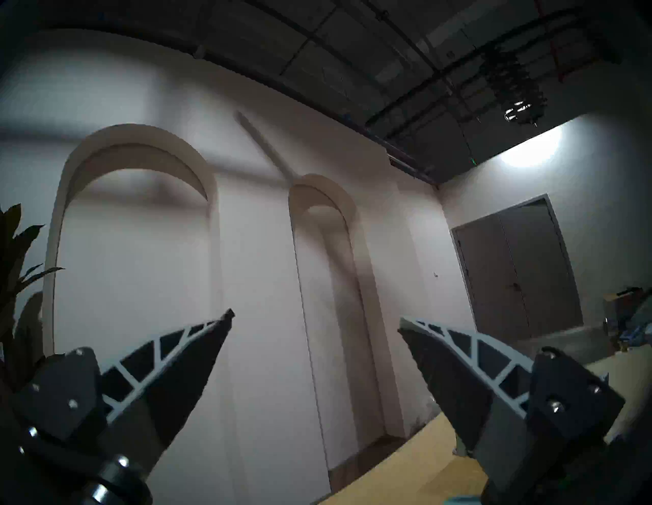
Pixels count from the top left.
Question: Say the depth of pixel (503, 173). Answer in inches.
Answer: 140.4 in

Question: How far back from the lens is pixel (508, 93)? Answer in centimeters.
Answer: 151.3 cm

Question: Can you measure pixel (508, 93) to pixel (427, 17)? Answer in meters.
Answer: 1.356 m

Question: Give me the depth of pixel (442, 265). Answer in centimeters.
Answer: 361.9 cm

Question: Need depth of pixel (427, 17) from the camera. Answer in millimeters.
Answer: 2039 mm

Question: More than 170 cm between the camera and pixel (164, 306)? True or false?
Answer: false

